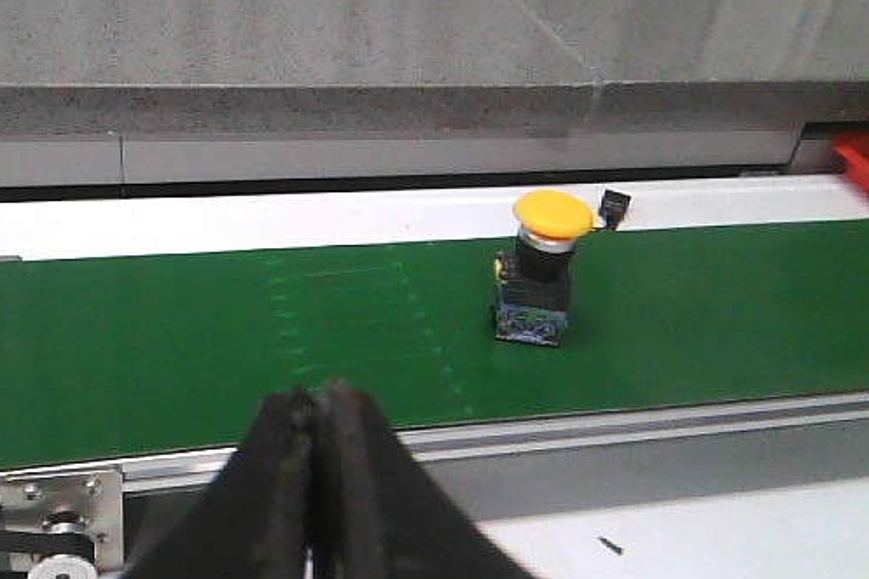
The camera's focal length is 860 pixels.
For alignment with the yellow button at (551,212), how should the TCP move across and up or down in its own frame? Right: 12.7 centimetres / down: 6.3 centimetres.
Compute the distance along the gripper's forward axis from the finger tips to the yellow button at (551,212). 32.4 centimetres.
